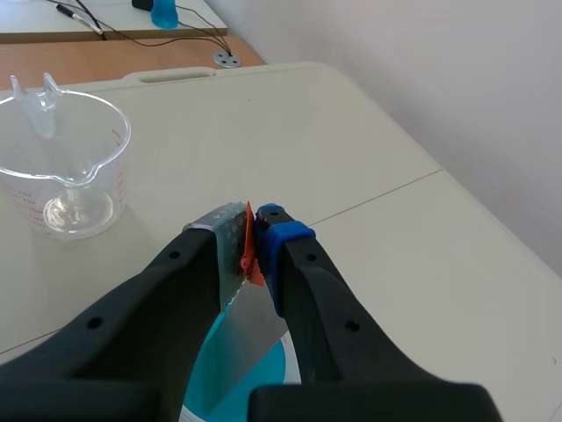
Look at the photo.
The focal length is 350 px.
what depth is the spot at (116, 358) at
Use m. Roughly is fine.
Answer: ~0.06 m
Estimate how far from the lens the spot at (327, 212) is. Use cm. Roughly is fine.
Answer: ~36 cm
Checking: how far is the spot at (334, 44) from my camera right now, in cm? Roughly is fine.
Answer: ~73 cm
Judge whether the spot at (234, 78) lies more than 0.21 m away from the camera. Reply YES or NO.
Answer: YES
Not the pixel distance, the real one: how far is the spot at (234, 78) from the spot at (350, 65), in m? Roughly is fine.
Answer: ~0.34 m
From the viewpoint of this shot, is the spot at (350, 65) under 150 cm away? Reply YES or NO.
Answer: YES
